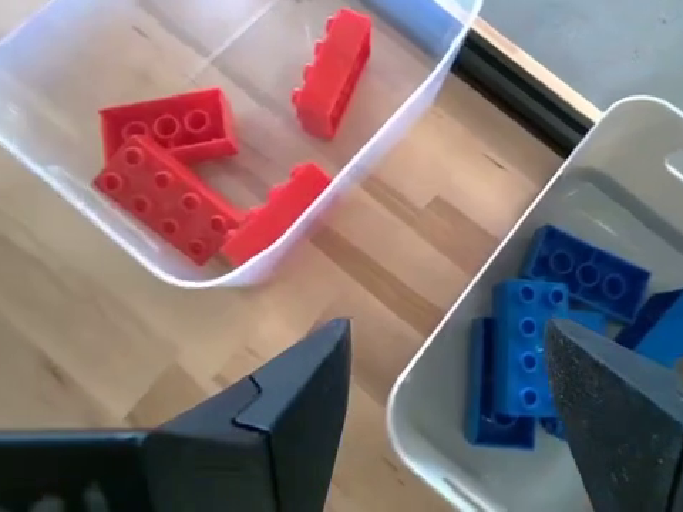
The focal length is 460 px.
- When the red block seen at <187, 120> is moved to the small blue plastic brick seen at <606, 282>, does it go right or left in the photo?
- Right.
- Does the blue block seen at <676, 313> need to be pushed right or left to be horizontally centred in the photo?
- Left.
- Does the small blue plastic brick seen at <606, 282> have a width above 0.01 m? (yes/no)
- Yes.
- Image-space vertical direction needed to move the blue block seen at <676, 313> onto the red block seen at <187, 120>: up or down?
- Up.
- Image-space vertical direction needed to move the red block seen at <187, 120> onto the small blue plastic brick seen at <606, 282>: up or down?
- Down.
